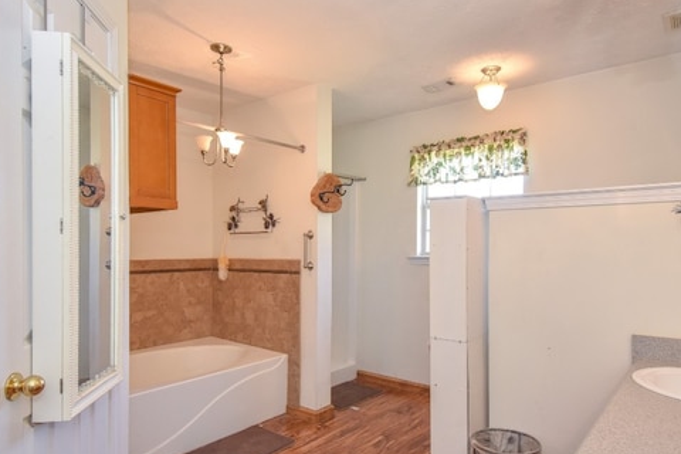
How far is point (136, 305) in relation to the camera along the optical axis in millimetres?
3525

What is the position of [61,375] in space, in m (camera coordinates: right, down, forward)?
(-0.75, 0.40, 1.12)

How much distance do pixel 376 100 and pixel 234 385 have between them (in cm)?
256

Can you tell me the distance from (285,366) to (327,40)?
237 centimetres

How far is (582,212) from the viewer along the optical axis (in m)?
2.12

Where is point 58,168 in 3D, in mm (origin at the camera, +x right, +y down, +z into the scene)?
(-753, -155, 1157)

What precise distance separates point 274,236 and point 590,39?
8.39 ft

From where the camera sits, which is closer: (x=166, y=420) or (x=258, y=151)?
(x=166, y=420)

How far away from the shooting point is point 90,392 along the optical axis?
49.6 inches

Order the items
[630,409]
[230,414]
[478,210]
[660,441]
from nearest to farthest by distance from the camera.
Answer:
[660,441] → [630,409] → [478,210] → [230,414]

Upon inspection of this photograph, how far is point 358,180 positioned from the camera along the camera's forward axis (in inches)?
170

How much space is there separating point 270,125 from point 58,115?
257 cm

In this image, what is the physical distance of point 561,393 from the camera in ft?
7.05

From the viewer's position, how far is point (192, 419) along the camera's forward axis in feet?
8.89

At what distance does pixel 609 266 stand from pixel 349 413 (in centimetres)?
222

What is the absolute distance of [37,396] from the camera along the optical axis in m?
1.11

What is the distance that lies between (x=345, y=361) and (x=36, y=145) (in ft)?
11.9

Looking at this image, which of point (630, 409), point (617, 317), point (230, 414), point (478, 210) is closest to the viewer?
point (630, 409)

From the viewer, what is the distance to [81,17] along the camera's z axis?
4.91 feet

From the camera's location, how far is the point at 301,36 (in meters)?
2.63

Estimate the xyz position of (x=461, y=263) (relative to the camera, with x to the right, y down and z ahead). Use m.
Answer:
(0.63, 0.19, 2.21)

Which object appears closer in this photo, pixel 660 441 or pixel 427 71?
pixel 660 441

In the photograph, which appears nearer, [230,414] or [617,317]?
[617,317]
